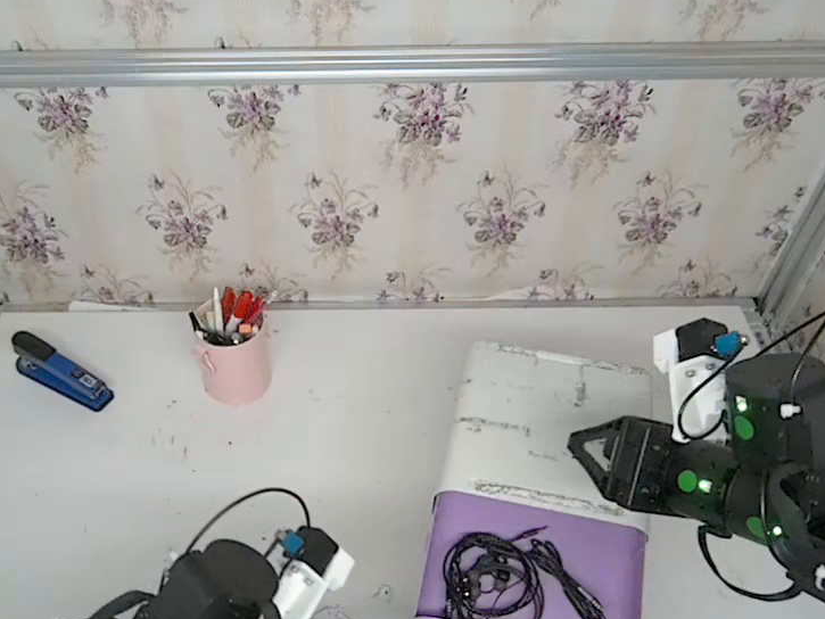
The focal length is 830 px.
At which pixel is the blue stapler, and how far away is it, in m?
(39, 362), 1.118 m
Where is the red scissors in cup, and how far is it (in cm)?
(244, 306), 106.2 cm
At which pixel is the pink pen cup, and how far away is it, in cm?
(232, 376), 112.3 cm
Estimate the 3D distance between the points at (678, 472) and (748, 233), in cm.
74.4
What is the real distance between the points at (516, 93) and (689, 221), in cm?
33.3
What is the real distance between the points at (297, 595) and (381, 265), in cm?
67.5
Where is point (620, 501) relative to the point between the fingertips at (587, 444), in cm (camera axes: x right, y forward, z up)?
-0.6, -10.4, -3.3
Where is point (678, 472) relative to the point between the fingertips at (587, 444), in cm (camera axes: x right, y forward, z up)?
3.2, -11.2, -1.2
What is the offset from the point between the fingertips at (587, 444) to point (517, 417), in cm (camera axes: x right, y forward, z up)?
-3.6, 11.8, 1.8
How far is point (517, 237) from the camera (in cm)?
119.3
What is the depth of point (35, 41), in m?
0.96
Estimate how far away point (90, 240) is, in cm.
117.9
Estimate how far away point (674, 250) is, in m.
1.21
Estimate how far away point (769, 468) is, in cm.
50.1
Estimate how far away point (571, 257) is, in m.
1.22
